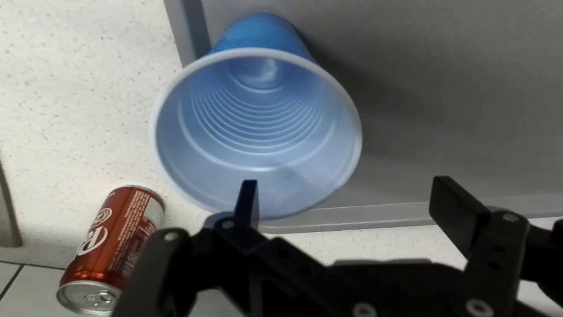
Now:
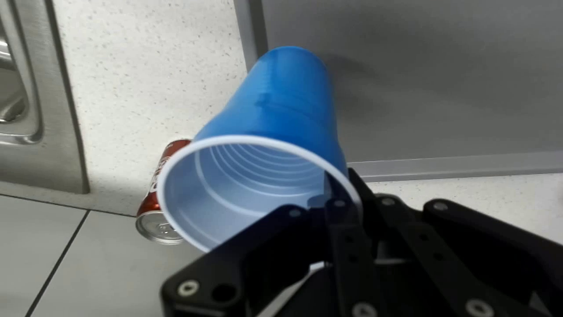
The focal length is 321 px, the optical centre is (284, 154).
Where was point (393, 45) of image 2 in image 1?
[359, 85]
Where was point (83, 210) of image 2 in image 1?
[16, 265]
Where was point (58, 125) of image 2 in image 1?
out of view
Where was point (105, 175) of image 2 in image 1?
[39, 226]
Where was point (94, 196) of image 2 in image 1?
[28, 249]
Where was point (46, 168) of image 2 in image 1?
out of view
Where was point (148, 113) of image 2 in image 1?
[85, 157]
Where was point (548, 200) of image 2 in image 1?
hidden
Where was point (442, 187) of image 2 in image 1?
[421, 233]
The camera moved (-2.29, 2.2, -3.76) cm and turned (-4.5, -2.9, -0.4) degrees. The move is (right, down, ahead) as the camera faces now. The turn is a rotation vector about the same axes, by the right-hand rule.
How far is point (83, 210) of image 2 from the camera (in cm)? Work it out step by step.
Match in image 1: (16, 265)
Lens distortion: small
Without the rotation = (16, 265) rotated by (4.5, 2.9, 0.4) degrees = (47, 232)
Shift in x = 47 - 83 = -36 px
Pixels from centre = 47 - 284 = -237 px
Depth = (focal length * move right - pixels from centre * move ahead) / shift = (321 * (-2.29) - (-237) * (-3.76)) / (-36) = (-735.09 - 891.12) / (-36) = -1626.21 / (-36) = 45.2 cm
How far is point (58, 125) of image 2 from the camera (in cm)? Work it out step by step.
Match in image 1: out of view, so can't triangulate
Depth ~ 35.2 cm
